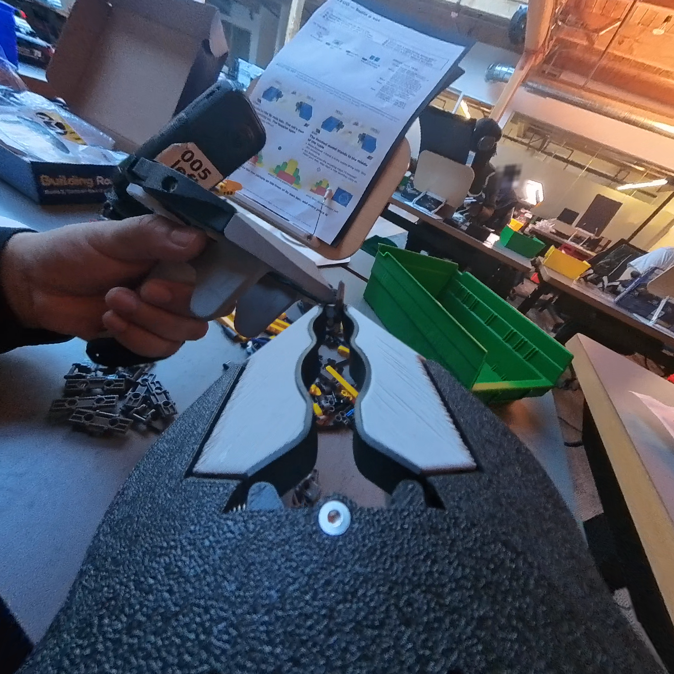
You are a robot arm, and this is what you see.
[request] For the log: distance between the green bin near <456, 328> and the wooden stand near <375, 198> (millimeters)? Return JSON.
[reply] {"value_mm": 270}
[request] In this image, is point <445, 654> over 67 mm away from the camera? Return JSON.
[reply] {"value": false}
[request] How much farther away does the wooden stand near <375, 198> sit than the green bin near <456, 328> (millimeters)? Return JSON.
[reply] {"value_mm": 127}
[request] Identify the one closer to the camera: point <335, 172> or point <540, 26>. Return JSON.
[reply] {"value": "point <335, 172>"}
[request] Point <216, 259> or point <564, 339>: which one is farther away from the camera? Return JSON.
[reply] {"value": "point <564, 339>"}
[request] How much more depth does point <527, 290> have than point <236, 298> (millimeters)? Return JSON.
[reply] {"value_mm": 3626}
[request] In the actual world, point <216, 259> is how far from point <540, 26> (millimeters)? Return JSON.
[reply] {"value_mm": 6304}
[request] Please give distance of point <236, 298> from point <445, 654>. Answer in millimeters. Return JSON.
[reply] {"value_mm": 146}
